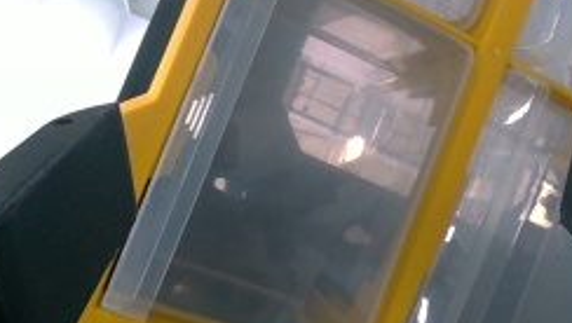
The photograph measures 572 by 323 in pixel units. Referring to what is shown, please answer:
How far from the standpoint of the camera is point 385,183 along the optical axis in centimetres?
16.7

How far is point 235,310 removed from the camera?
157 mm

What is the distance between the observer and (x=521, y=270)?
0.597 ft

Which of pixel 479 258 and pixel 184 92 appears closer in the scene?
pixel 184 92

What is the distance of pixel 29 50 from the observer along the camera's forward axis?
4.991ft

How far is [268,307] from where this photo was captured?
0.16 meters

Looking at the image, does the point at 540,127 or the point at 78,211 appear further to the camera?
the point at 540,127

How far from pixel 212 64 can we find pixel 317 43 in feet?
0.12

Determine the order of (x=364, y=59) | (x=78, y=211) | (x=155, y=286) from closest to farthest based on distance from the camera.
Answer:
(x=78, y=211) < (x=155, y=286) < (x=364, y=59)

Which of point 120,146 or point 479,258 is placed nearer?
point 120,146

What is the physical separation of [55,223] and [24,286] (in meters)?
0.01

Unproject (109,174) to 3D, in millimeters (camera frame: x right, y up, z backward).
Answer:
(-31, -2, -90)

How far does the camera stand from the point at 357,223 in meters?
0.17

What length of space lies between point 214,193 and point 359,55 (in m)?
0.06

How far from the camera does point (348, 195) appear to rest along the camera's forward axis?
0.539 ft

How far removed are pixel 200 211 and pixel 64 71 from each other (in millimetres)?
1558

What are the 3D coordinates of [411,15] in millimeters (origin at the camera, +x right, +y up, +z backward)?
(41, 48, -165)

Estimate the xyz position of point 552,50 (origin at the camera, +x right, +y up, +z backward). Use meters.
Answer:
(0.095, 0.040, -0.178)

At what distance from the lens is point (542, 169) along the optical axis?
0.18 meters

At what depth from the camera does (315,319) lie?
6.40 inches

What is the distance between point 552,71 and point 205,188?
12.9 cm

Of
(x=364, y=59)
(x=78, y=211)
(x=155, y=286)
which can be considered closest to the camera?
(x=78, y=211)

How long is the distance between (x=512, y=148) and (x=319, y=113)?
0.236ft
